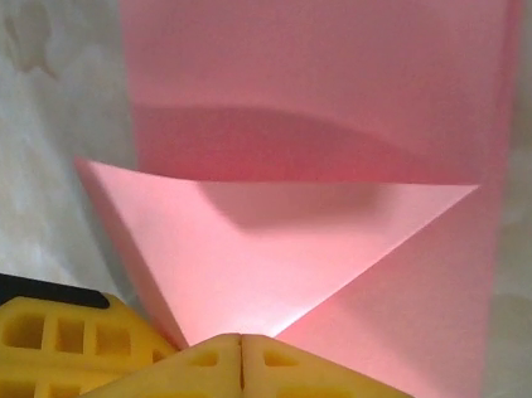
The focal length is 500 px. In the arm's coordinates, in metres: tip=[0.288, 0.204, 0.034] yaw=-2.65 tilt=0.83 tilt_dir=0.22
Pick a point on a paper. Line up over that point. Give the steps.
Paper: at (320, 17)
Spot straight below the gripper: (315, 316)
Error right in the image ≈ 0.000 m
Error up in the image ≈ 0.063 m
Image right, in the arm's axes = (cos(yaw), sin(yaw)) = (cos(-2.65), sin(-2.65)) = (-0.882, -0.472)
Image up, in the arm's axes = (-sin(yaw), cos(yaw)) = (0.472, -0.882)
Move = error right × image right + error up × image up = 0.000 × (-0.882, -0.472) + 0.063 × (0.472, -0.882) = (0.030, -0.056) m
Target = tip + move = (0.288, 0.204) + (0.030, -0.056) = (0.318, 0.148) m
Length of the move = √(0.030² + (-0.056)²) = 0.064 m
Already lined up (within 0.02 m)? 0.064 ≥ 0.02, so no
